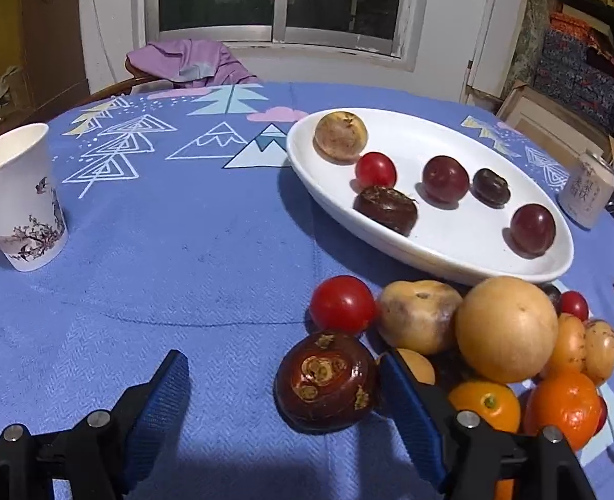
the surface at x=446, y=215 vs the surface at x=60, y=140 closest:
the surface at x=446, y=215
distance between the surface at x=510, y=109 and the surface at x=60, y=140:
165.2 cm
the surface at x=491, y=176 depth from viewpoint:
25.8 cm
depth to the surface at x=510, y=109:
119.1 cm
